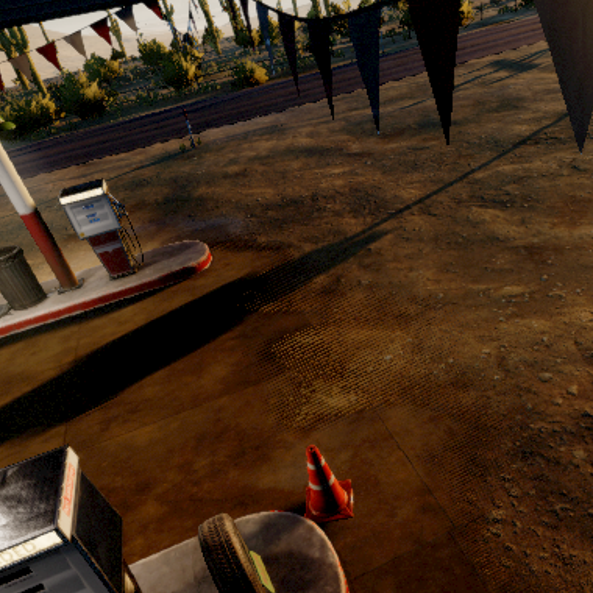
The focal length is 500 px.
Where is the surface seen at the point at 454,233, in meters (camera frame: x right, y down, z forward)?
(2.71, -1.04, 8.37)

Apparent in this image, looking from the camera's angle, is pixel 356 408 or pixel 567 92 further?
pixel 356 408

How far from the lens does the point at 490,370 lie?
5184 millimetres

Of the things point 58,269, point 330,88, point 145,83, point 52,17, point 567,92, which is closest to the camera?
point 567,92

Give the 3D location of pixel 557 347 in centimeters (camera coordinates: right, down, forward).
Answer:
(293, 56, 521)

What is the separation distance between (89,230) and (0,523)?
7.03 metres

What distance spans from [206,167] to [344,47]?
2482 centimetres

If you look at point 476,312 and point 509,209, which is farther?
point 509,209

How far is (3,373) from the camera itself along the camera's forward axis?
7.79 meters

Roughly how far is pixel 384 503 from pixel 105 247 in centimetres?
698

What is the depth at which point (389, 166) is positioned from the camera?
12.3 meters

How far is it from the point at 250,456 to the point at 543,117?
11.8 metres

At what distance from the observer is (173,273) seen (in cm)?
925

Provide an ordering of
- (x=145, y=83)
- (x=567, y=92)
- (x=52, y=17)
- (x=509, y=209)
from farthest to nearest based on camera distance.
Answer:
(x=145, y=83) > (x=52, y=17) > (x=509, y=209) > (x=567, y=92)

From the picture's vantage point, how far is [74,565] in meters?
2.62

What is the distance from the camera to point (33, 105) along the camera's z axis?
28.5 m

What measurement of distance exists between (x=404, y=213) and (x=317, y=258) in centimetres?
209

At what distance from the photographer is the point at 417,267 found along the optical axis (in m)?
7.68

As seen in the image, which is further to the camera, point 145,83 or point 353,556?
point 145,83

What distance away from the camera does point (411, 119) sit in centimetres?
1497

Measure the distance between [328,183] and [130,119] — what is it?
17458 mm

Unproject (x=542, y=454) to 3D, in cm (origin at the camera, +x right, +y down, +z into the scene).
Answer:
(219, 141, 404)

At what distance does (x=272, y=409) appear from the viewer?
5.56 metres
